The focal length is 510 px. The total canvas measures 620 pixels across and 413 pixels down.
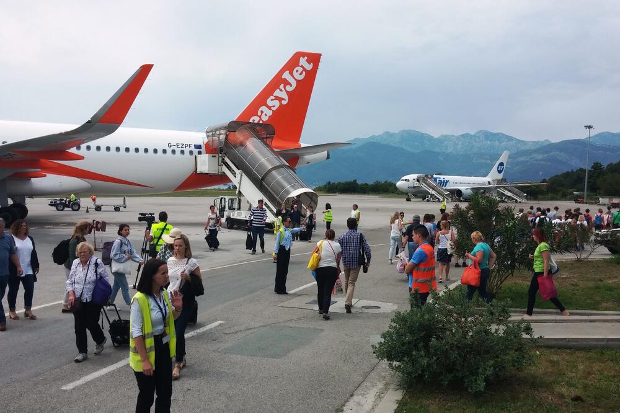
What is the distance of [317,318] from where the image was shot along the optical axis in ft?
30.7

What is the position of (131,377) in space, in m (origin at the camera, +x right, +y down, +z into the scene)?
(-2.23, 2.14, 6.38)

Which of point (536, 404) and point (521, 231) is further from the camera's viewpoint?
point (521, 231)

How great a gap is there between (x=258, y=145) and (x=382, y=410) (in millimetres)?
21217

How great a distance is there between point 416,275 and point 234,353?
314cm

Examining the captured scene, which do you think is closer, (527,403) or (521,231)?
(527,403)

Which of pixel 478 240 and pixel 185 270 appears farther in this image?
pixel 478 240

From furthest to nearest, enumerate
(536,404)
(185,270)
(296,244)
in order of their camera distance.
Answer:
(296,244), (185,270), (536,404)

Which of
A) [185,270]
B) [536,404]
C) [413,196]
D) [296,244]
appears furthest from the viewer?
[413,196]

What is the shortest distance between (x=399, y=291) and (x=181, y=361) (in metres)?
6.52

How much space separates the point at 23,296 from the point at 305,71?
21.4m

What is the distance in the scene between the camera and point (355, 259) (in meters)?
9.70

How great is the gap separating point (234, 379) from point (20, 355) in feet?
10.6

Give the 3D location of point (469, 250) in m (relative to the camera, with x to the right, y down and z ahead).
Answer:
(3.32, 0.92, 10.62)

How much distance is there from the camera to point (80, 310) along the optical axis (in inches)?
269

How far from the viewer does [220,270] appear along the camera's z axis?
47.5 ft

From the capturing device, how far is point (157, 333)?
4.51 metres

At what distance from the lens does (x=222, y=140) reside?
87.7 ft

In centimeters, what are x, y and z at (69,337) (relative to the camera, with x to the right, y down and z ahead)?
(-379, 206, 802)

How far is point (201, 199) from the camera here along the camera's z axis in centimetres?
5956

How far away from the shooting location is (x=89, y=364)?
684 centimetres

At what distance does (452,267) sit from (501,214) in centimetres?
602

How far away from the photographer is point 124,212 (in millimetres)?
36625
